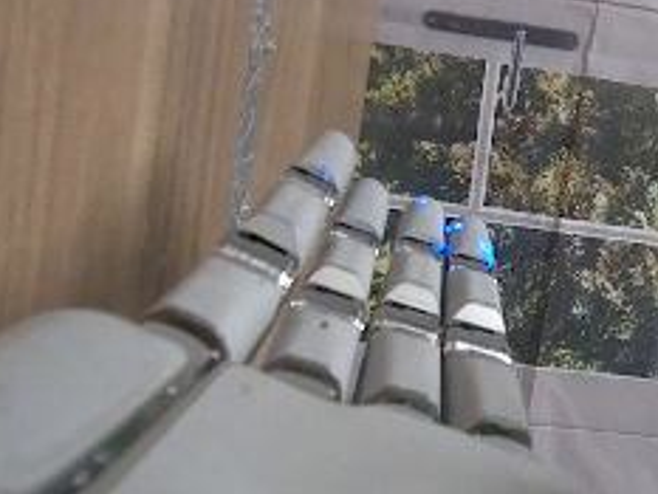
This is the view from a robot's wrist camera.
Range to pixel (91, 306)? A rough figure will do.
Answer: 19 centimeters
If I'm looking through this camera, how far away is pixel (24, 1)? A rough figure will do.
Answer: 15 centimeters
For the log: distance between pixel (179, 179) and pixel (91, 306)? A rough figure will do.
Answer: 5 centimeters
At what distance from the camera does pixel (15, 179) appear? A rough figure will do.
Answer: 15 centimeters
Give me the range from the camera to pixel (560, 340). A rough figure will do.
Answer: 51 centimeters
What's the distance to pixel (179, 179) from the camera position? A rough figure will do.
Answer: 23 centimeters
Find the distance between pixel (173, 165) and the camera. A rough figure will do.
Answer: 22 centimeters
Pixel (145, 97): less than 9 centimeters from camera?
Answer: Nope
